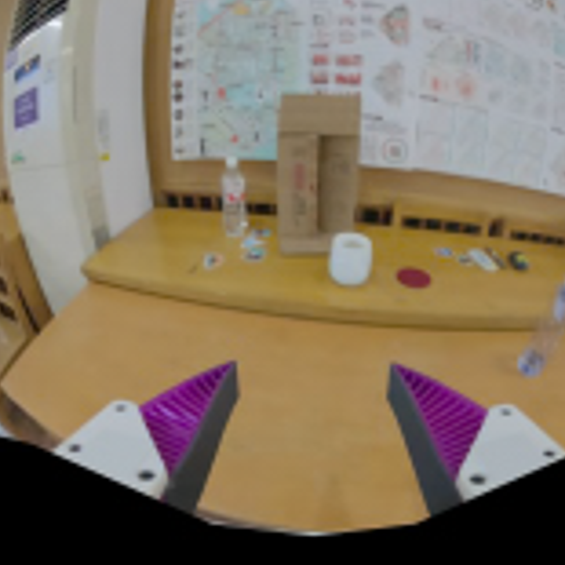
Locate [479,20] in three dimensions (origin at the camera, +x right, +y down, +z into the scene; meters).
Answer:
(0.596, -0.802, 0.575)

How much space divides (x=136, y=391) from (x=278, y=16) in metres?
1.069

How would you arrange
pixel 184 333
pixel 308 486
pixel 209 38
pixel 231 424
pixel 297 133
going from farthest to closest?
pixel 209 38 > pixel 297 133 > pixel 184 333 > pixel 231 424 > pixel 308 486

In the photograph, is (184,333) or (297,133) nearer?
(184,333)

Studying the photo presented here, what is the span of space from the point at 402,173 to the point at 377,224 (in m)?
0.201

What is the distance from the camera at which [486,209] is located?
36.35 inches

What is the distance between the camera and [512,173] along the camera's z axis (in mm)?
826

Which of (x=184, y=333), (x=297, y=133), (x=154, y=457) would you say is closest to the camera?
(x=154, y=457)

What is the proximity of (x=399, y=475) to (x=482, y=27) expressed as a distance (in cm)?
118.4

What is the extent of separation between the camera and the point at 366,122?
866 millimetres

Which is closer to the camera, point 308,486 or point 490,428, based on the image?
point 490,428

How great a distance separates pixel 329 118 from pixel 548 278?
2.608ft

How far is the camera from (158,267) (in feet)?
2.618

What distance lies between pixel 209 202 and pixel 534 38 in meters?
1.357

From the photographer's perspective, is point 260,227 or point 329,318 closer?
point 329,318

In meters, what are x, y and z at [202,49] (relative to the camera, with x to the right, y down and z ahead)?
(-0.292, -0.759, 0.827)

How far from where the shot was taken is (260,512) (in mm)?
360

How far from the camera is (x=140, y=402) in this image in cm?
51.2

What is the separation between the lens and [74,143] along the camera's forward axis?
2.271ft

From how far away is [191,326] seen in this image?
2.253ft

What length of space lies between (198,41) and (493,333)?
122.9 centimetres

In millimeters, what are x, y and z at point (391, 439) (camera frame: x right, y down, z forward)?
(169, 260, 451)

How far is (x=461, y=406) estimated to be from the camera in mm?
105
